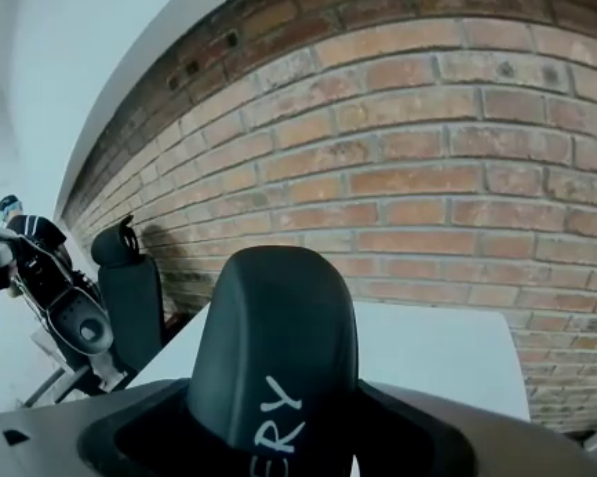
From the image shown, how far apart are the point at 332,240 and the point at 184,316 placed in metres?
0.938

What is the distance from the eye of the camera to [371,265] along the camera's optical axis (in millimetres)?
460

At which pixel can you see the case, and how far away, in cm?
(273, 411), 6.8 cm

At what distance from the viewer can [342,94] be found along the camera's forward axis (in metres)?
0.346

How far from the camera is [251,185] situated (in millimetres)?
491

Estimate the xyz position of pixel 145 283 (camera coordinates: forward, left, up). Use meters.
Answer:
(0.569, 0.504, -0.131)

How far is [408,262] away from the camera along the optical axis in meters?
0.423

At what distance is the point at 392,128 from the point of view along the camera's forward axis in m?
0.341

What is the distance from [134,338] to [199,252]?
456mm

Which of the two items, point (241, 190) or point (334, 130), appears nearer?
point (334, 130)

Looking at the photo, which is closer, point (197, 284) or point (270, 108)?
point (270, 108)

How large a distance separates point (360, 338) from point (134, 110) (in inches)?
35.34

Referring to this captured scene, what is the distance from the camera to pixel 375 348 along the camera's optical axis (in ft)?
1.216

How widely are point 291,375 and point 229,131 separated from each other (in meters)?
0.505

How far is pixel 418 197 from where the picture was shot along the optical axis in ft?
1.214

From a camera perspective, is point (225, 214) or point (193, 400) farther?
point (225, 214)

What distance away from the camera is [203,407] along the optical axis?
70 mm

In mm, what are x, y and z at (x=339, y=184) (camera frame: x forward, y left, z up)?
(417, -81, 107)
